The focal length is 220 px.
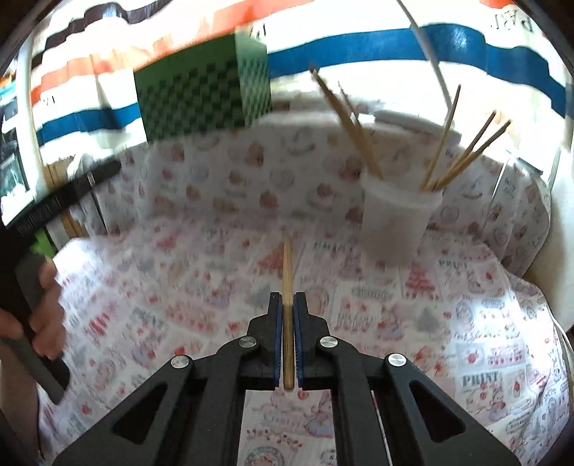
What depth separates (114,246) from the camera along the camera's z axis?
32.2cm

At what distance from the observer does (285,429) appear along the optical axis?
0.389ft

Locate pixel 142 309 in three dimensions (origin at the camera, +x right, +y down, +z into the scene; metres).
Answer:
(-0.166, 0.077, 0.206)

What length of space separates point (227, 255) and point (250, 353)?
0.708ft

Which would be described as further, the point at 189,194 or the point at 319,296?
the point at 189,194

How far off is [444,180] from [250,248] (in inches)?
9.66

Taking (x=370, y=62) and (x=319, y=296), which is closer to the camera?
(x=319, y=296)

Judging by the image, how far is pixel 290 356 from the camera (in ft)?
0.28

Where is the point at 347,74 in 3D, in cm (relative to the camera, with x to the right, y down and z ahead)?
(9.8, -27.2, 27.2)

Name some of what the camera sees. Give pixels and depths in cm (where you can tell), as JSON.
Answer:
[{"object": "white cup", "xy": [396, 222], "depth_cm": 20.9}, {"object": "printed cloth", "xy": [466, 340]}, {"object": "wooden chopstick", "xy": [287, 265], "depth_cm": 14.8}]

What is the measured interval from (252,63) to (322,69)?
129 mm

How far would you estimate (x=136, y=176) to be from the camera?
1.131 ft

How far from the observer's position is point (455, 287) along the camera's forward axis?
0.681 ft

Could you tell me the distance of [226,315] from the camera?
20.5cm

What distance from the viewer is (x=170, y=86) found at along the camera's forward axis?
208 millimetres

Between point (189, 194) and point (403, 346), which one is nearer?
point (403, 346)

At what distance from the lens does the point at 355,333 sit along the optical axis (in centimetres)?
18.2

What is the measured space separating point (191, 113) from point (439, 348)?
1.284ft
